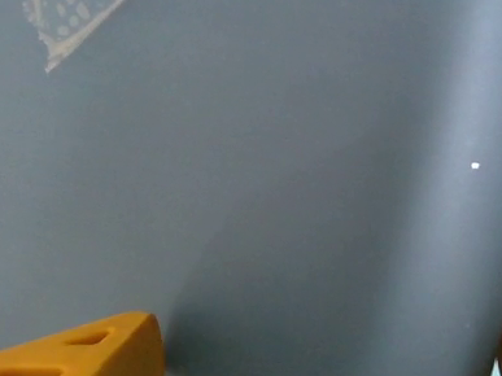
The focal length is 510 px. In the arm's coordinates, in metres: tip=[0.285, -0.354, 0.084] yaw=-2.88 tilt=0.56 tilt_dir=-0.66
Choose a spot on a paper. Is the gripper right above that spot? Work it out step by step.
Paper: pixel (301, 161)
Spot straight below the gripper: (326, 328)
Offset right in the image ≈ -0.001 m
Offset up in the image ≈ 0.031 m
Image right, in the arm's axes = (cos(yaw), sin(yaw)) = (cos(-2.88), sin(-2.88)) = (-0.966, -0.259)
Image up, in the arm's axes = (-sin(yaw), cos(yaw)) = (0.259, -0.966)
Move = offset right · image right + offset up · image up = -0.001 · (-0.966, -0.259) + 0.031 · (0.259, -0.966) = (0.009, -0.030) m
Goal = tip + move = (0.285, -0.354) + (0.009, -0.030) = (0.294, -0.384) m
Length of the move = √(0.009² + (-0.030)²) = 0.031 m
Lined up (within 0.02 m)? 0.031 ≥ 0.02, so no
